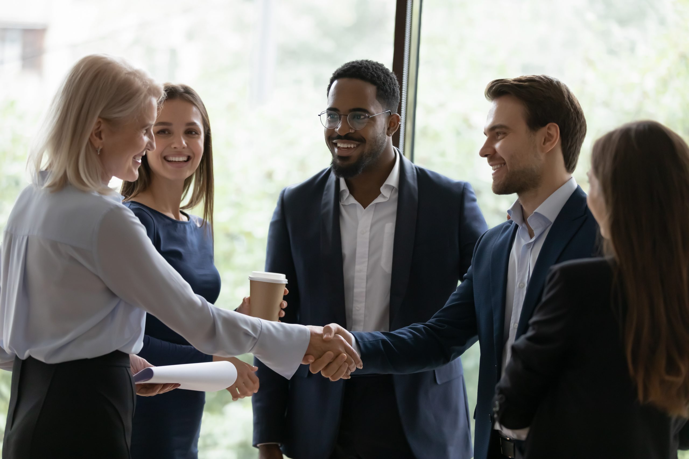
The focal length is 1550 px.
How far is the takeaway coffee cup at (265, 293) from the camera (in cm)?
306.4
